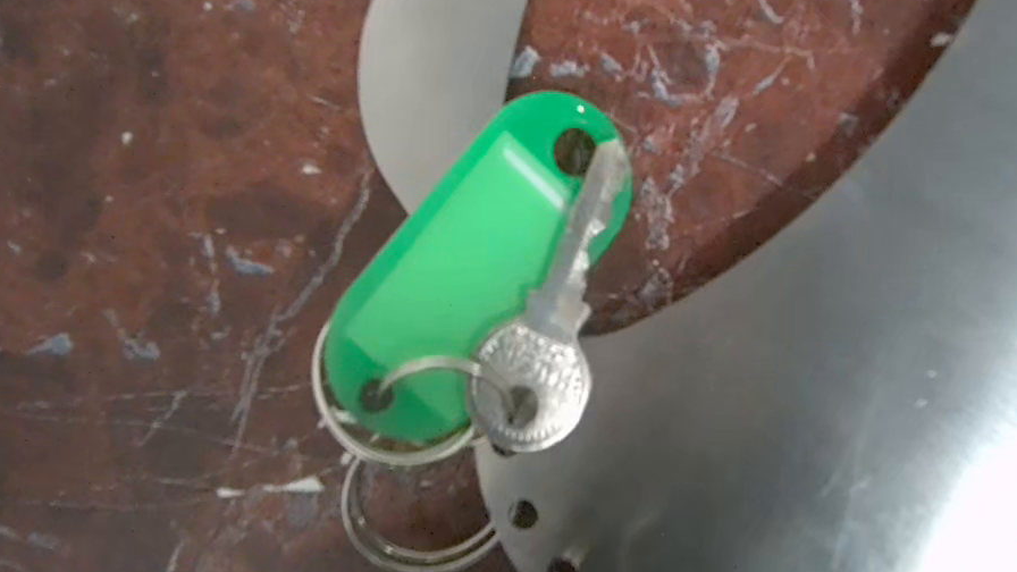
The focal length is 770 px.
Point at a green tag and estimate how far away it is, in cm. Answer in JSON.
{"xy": [451, 278], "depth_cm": 9.8}
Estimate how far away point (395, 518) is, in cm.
11.2
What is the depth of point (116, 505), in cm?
11.5
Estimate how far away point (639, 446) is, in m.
0.104
